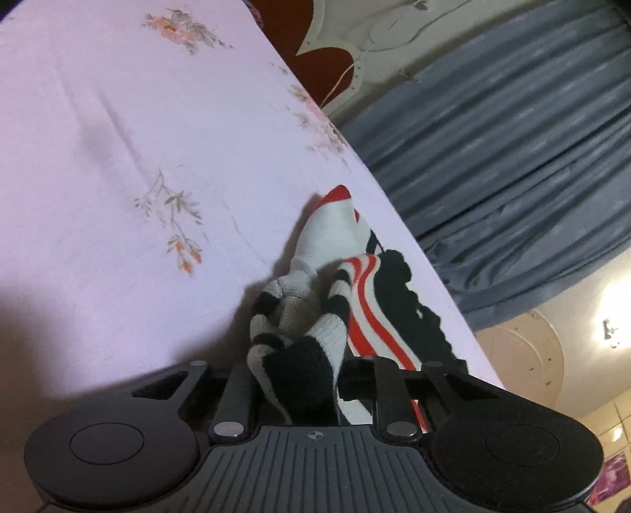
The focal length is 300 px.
- Which of point (167, 133) or point (264, 88) is the shorter distance from the camera?
- Point (167, 133)
- Would point (275, 439) be more than 33 mm from the camera in this shot?
- Yes
- Find the distance between point (409, 69) and the camera. In mm, please.
- Approximately 1212 mm
